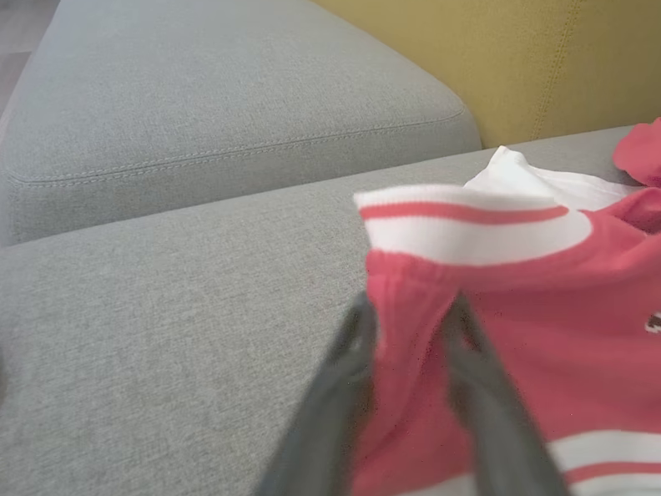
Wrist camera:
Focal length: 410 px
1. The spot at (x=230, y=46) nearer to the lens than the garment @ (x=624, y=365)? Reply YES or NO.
NO
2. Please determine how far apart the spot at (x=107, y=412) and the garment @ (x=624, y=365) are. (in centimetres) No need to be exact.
approx 20cm
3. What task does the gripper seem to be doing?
It seems to be handling a red and white piece of clothing on a grey sofa.
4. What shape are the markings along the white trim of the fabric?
Long, narrow stripes
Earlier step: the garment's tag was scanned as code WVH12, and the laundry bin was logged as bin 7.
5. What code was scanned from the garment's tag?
WVH12
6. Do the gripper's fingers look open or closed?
Slightly open
